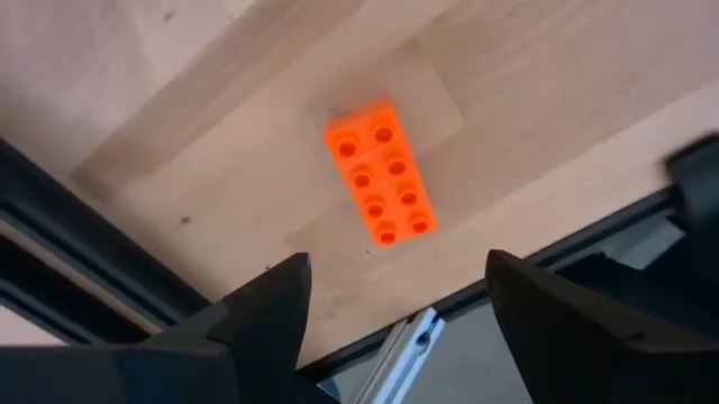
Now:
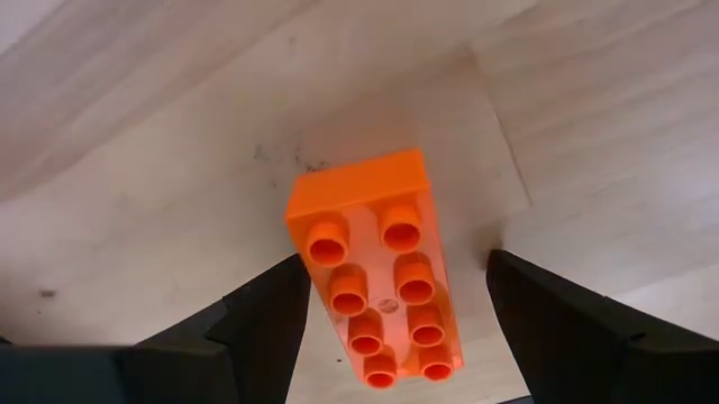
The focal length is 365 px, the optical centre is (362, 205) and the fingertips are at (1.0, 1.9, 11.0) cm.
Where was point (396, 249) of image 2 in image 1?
[382, 142]
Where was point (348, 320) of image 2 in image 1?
[367, 196]
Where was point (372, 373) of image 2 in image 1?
[382, 232]
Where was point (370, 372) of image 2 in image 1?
[381, 231]
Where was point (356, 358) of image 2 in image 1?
[371, 222]
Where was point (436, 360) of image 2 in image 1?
[417, 218]
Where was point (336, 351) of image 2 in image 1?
[364, 243]
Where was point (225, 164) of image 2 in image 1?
[289, 118]
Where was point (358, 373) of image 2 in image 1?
[373, 234]
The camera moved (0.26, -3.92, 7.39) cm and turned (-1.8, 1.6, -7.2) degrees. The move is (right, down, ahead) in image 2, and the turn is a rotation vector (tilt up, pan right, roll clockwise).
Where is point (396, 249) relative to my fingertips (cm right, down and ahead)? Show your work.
Match in image 1: (382, 142)
Lens distortion: small
Corrected for the turn = (382, 142) rotated by (1.8, -1.6, 7.2) degrees = (380, 133)
Parallax in y = 133 - 249 = -116 px
Pixels from centre = 133 - 205 = -72 px
Depth = (focal length * move down - pixels from centre * move ahead) / parallax = (365 * (-3.92) - (-72) * 7.39) / (-116) = (-1430.8 - (-532.08)) / (-116) = -898.72 / (-116) = 7.7 cm
Right of the camera = (x - centre x) * depth / focal length = (396 - 362) * 7.7 / 365 = 0.7 cm
Down from the camera = (y - centre y) * depth / focal length = (249 - 205) * 7.7 / 365 = 0.9 cm
Offset = (right, down, depth) - fingertips = (0.7, 0.9, 7.7) - (1.0, 1.9, 11.0) = (-0.3, -1.0, -3.3) cm
Would closing now pinch that exact spot? no
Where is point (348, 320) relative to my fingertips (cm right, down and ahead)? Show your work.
Match in image 1: (367, 196)
Lens distortion: small
Corrected for the turn = (367, 196) rotated by (1.8, -1.6, 7.2) degrees = (359, 185)
Parallax in y = 185 - 320 = -135 px
Pixels from centre = 185 - 205 = -20 px
Depth = (focal length * move down - pixels from centre * move ahead) / parallax = (365 * (-3.92) - (-20) * 7.39) / (-135) = (-1430.8 - (-147.8)) / (-135) = -1283 / (-135) = 9.5 cm
Right of the camera = (x - centre x) * depth / focal length = (348 - 362) * 9.5 / 365 = -0.4 cm
Down from the camera = (y - centre y) * depth / focal length = (320 - 205) * 9.5 / 365 = 3.0 cm
Offset = (right, down, depth) - fingertips = (-0.4, 3.0, 9.5) - (1.0, 1.9, 11.0) = (-1.4, 1.1, -1.5) cm
Would closing now pinch that exact spot? yes
